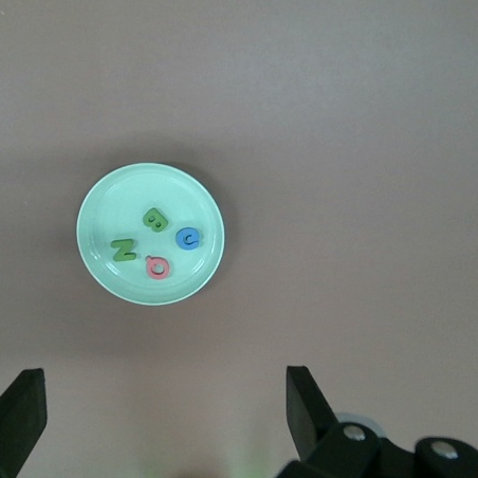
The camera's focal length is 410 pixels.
In the plane perpendicular to the gripper's axis, the tool must move to align with the mint plate at [104, 212] by 4.2 inches left and 1.3 inches up.
Ignoring sideways offset, the mint plate at [104, 212] is ahead of the fingertips along the gripper's pointing direction by 16.0 inches.
